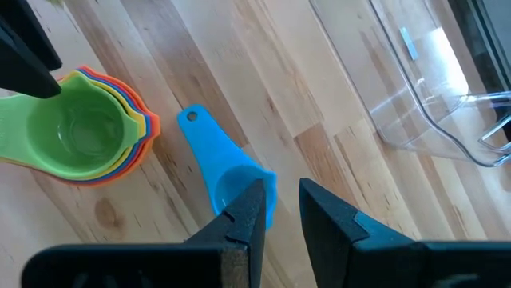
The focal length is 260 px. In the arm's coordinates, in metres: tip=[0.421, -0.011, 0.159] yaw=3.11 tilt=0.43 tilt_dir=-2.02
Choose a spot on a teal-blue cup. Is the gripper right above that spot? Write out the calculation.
Teal-blue cup: pixel (232, 171)
Going straight down, the gripper lands at: (245, 168)
Offset right in the picture ~ -0.012 m
Offset up in the picture ~ -0.002 m
Picture right, in the arm's axes = (cos(yaw), sin(yaw)) = (cos(3.11), sin(3.11)) = (-1.000, 0.032)
Picture up, in the arm's axes = (-sin(yaw), cos(yaw)) = (-0.032, -1.000)
Move = offset right * picture right + offset up * picture up = -0.012 * (-1.000, 0.032) + (-0.002) * (-0.032, -1.000) = (0.012, 0.002) m
Goal = tip + move = (0.421, -0.011) + (0.012, 0.002) = (0.433, -0.009) m
Distance to move = sqrt(0.012**2 + 0.002**2) = 0.012 m
Lined up (within 0.02 m)? 0.012 < 0.02, so yes
